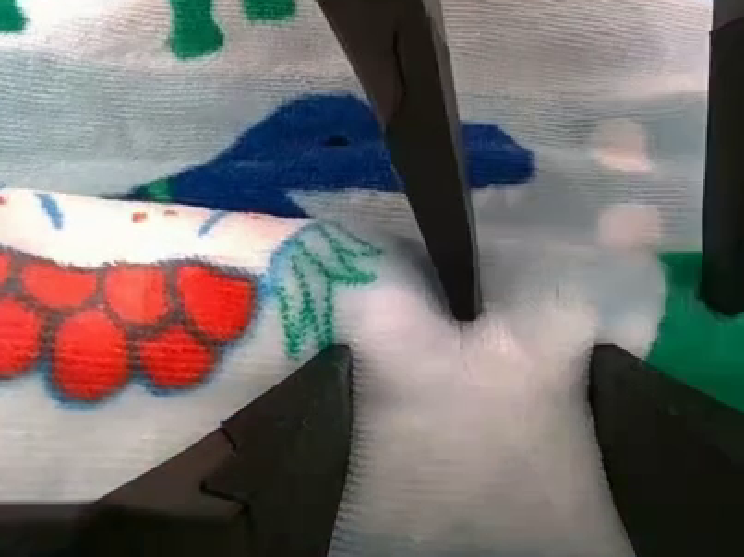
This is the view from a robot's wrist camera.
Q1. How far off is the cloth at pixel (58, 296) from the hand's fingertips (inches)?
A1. Roughly 3.3 inches

